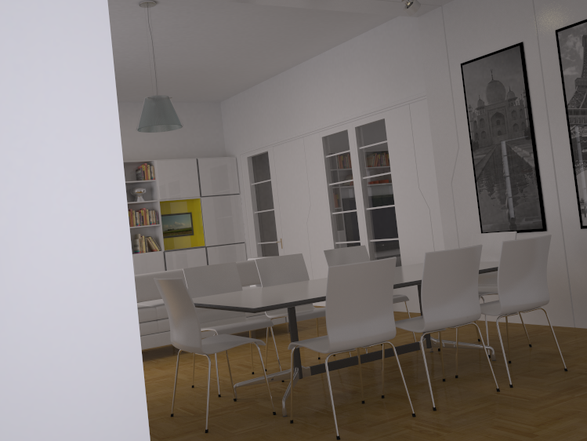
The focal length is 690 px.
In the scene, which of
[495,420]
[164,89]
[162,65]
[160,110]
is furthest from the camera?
[164,89]

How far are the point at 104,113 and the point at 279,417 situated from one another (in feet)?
11.1

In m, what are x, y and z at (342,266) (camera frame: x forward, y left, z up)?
(3.80, -0.27, -0.25)

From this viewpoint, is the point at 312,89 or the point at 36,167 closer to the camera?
the point at 36,167

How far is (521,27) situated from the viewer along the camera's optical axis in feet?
21.5

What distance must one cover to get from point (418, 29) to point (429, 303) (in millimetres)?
4354

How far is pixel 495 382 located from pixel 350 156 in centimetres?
510

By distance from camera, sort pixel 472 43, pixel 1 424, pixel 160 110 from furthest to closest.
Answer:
pixel 472 43 → pixel 160 110 → pixel 1 424

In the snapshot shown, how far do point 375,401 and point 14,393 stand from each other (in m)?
3.57

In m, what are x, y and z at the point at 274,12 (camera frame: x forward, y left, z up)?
(7.49, 0.20, 2.26)

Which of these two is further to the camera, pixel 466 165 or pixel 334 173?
pixel 334 173

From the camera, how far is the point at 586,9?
19.6ft

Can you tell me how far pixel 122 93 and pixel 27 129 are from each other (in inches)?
385

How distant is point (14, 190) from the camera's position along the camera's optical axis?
3.97 ft

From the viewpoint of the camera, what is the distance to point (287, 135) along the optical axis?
34.3ft

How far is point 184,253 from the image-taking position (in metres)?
11.2

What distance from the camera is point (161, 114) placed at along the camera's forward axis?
21.3 ft

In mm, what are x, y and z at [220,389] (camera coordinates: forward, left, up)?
(5289, 554, -1277)

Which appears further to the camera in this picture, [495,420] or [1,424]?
[495,420]

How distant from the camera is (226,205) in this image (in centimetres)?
1169

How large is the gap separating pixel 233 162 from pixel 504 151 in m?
5.86

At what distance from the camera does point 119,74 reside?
9.40 metres

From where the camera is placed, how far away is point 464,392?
4511mm
